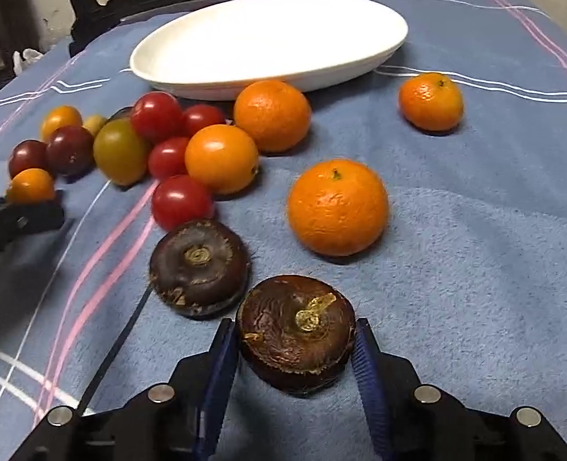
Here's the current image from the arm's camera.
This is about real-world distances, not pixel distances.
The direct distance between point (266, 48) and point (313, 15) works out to ten centimetres.
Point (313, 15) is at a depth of thirty-five centimetres.
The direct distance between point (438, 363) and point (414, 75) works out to twenty-three centimetres.
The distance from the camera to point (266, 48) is thirty-one centimetres.
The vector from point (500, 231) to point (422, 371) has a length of eight centimetres.
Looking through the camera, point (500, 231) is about fifteen centimetres away.
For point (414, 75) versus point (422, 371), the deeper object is point (414, 75).
